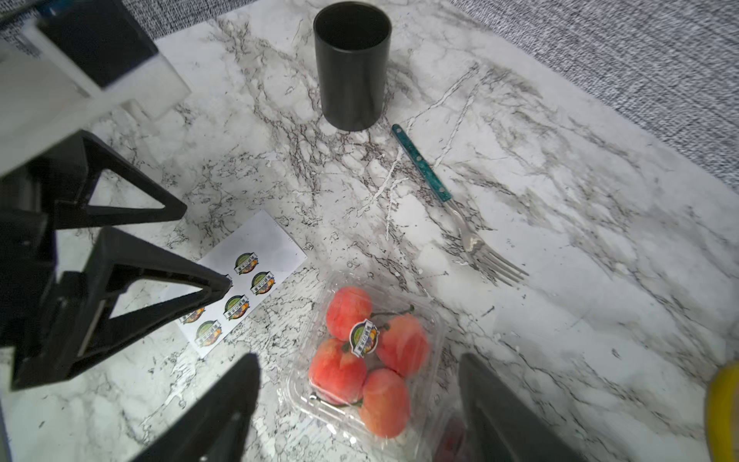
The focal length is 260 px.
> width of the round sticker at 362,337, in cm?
Roughly 2.4 centimeters.
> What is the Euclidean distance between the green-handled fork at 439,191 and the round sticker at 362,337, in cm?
Roughly 17.4 centimeters.
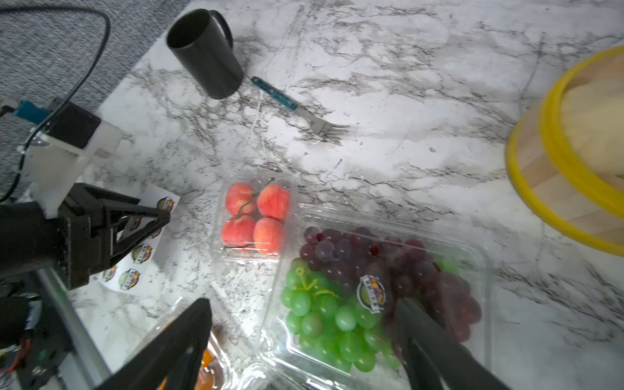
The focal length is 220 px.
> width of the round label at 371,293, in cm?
Roughly 2.2 centimeters.
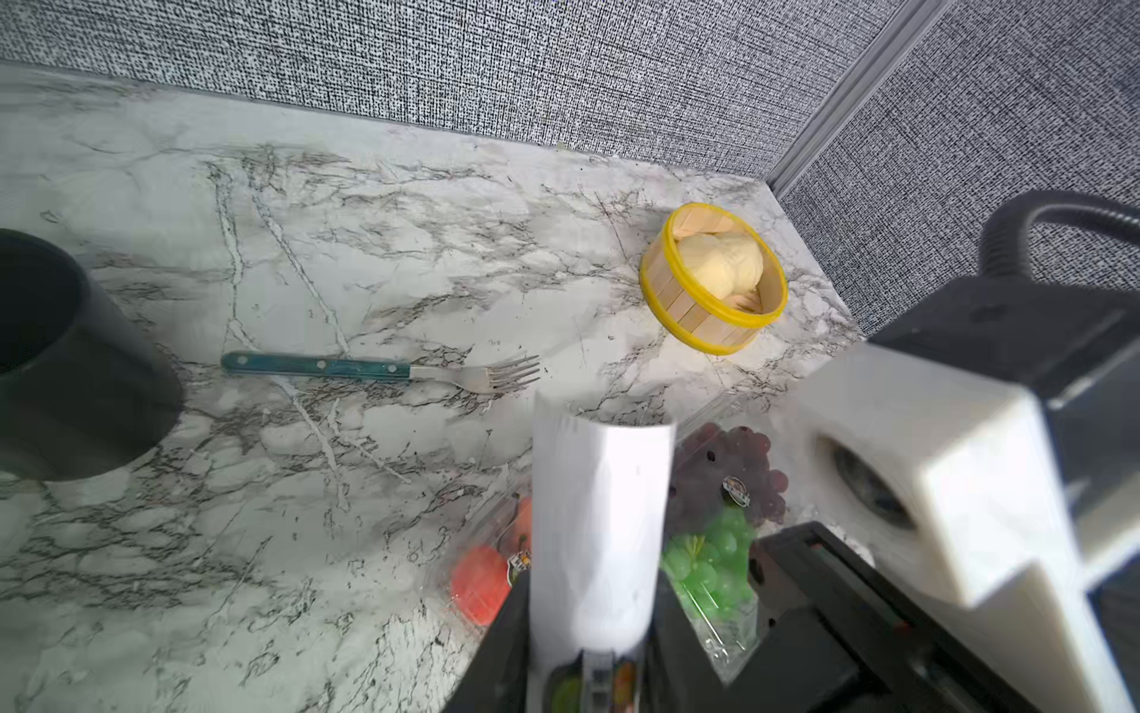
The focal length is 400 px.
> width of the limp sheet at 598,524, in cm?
Roughly 2.3 centimeters.
